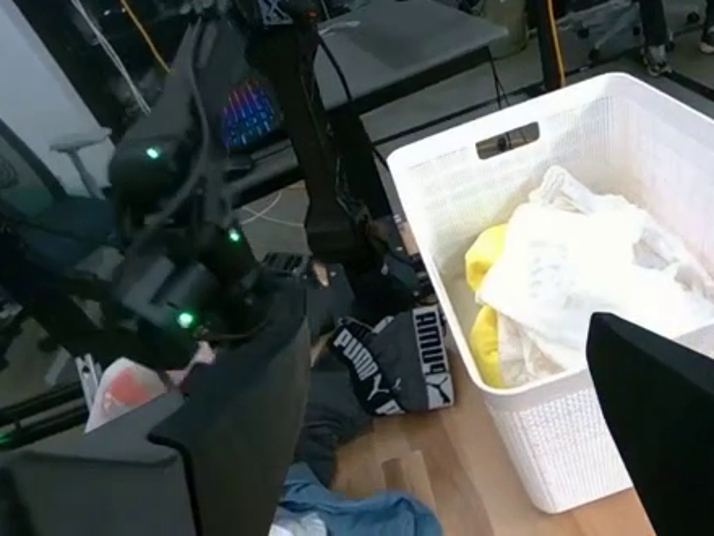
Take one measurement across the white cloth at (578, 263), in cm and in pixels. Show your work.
Actual size ≈ 20.4 cm
Endpoints: (478, 299), (669, 232)
Size in pixels = √((669 − 478)² + (299 − 232)²) = 202 px
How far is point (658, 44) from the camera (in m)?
2.76
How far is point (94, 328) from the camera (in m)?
0.66
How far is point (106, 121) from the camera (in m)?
3.41
